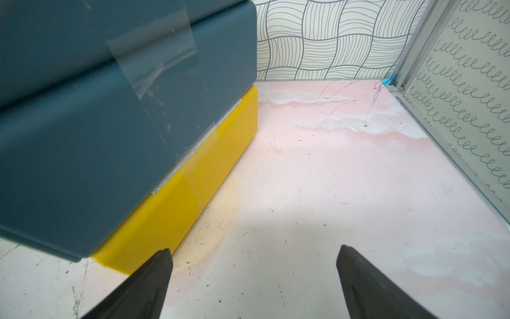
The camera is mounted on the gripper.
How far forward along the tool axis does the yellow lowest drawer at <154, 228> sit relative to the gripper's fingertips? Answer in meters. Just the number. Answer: 0.041
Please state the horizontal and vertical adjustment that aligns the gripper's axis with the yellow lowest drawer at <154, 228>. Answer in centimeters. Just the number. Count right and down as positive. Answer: -7.9, 2.5
